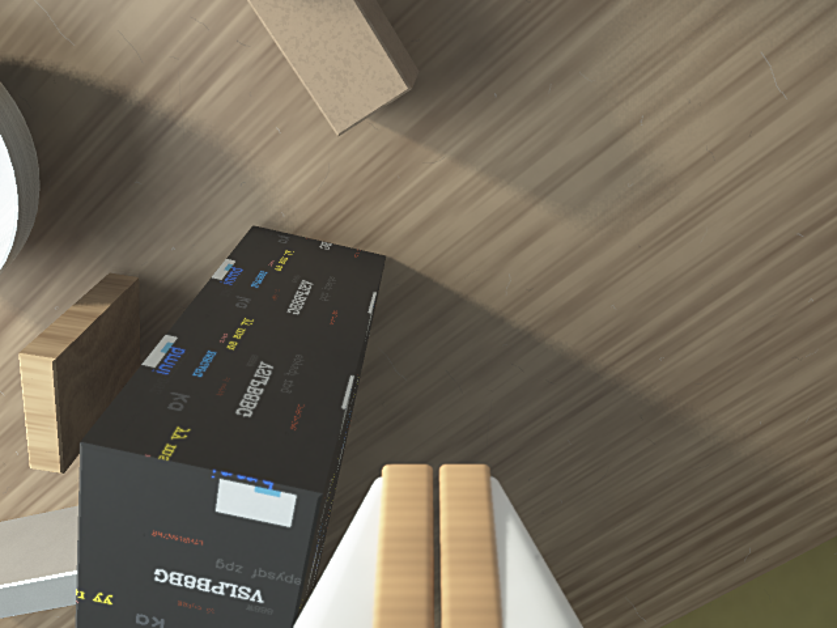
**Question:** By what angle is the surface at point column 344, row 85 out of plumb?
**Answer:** about 90 deg

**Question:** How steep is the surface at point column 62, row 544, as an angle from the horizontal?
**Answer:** about 90 deg

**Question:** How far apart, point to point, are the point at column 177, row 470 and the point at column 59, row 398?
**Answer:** about 10.9 cm

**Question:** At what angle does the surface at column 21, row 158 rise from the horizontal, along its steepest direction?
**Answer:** about 86 deg

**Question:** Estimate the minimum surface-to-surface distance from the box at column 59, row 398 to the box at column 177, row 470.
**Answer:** about 3.9 cm

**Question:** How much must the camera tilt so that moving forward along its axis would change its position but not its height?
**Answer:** about 64 deg

